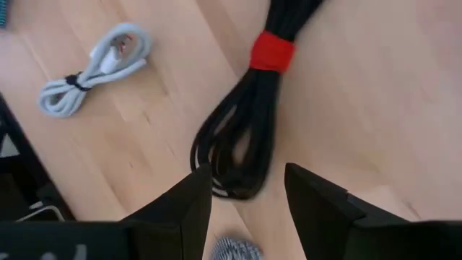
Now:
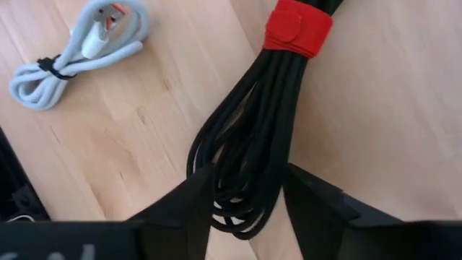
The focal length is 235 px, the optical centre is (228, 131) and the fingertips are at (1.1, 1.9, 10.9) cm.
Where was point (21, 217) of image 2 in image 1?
[44, 210]
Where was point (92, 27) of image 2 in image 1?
[108, 51]
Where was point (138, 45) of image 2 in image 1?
[143, 61]
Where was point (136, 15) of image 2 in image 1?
[141, 39]
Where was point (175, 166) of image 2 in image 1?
[177, 157]
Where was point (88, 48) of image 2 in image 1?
[106, 66]
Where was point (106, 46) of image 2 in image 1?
[119, 63]
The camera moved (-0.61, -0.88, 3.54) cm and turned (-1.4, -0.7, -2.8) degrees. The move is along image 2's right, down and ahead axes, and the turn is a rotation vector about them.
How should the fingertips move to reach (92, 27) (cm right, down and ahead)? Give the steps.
In image 1: (108, 51)
Lens distortion: small
With the camera's turn undone = (108, 51) rotated by (1.4, 0.7, 2.8) degrees = (115, 39)
Parallax in x = 115 - 92 = 23 px
Pixels from centre = 115 - 228 = -113 px
Depth = (focal length * move right - pixels from centre * move ahead) / parallax = (235 * (-0.61) - (-113) * 3.54) / 23 = (-143.35 - (-400.02)) / 23 = 256.67 / 23 = 11.2 cm
Right of the camera = (x - centre x) * depth / focal length = (92 - 228) * 11.2 / 235 = -6.5 cm
Down from the camera = (y - centre y) * depth / focal length = (27 - 131) * 11.2 / 235 = -5.0 cm
Offset = (right, down, depth) - fingertips = (-6.5, -5.0, 11.2) - (1.1, 1.9, 10.9) = (-7.6, -6.9, 0.3) cm
Is that point where the fingertips would close? no
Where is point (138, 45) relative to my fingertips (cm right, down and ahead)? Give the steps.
In image 1: (143, 61)
Lens distortion: small, but the parallax is too slight for a reliable depth
Depth ~ 11.4 cm
Right of the camera = (x - centre x) * depth / focal length = (138 - 228) * 11.4 / 235 = -4.4 cm
Down from the camera = (y - centre y) * depth / focal length = (45 - 131) * 11.4 / 235 = -4.2 cm
Offset = (right, down, depth) - fingertips = (-4.4, -4.2, 11.4) - (1.1, 1.9, 10.9) = (-5.5, -6.1, 0.5) cm
Is that point where the fingertips would close? no
